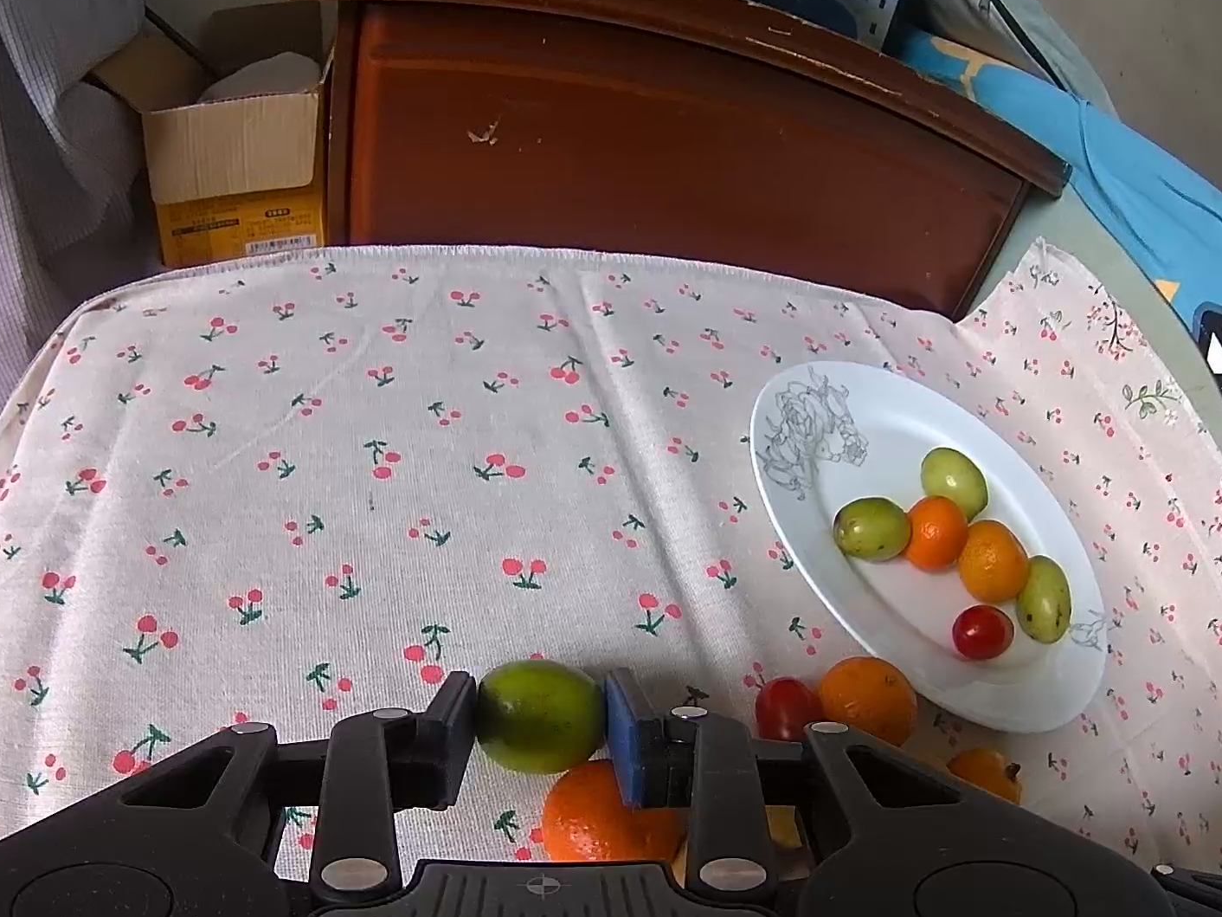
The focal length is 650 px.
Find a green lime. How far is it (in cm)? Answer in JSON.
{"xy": [539, 716], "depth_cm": 14.0}
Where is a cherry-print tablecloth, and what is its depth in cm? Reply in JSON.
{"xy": [370, 469], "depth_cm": 22.1}
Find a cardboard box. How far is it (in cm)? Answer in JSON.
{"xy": [232, 166], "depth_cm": 35.0}
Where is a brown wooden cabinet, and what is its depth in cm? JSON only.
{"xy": [658, 132], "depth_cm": 28.3}
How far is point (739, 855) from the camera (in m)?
0.064
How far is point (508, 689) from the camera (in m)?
0.144
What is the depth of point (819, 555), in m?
0.215
